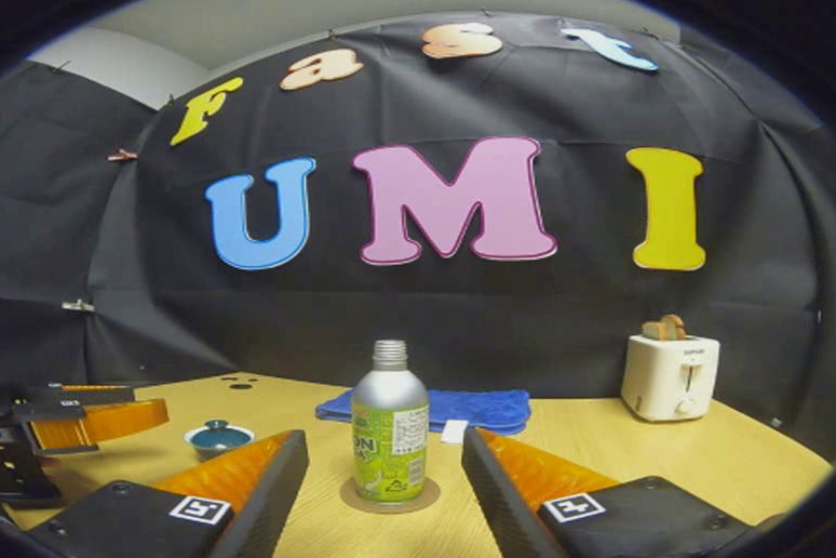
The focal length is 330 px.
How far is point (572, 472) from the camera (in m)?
0.090
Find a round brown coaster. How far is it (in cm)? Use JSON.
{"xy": [354, 499], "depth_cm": 28.3}
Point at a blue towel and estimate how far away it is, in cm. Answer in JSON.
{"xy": [494, 410], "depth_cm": 49.3}
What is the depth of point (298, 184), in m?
0.615
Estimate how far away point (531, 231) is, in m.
0.506
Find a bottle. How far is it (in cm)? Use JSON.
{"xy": [388, 394], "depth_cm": 25.8}
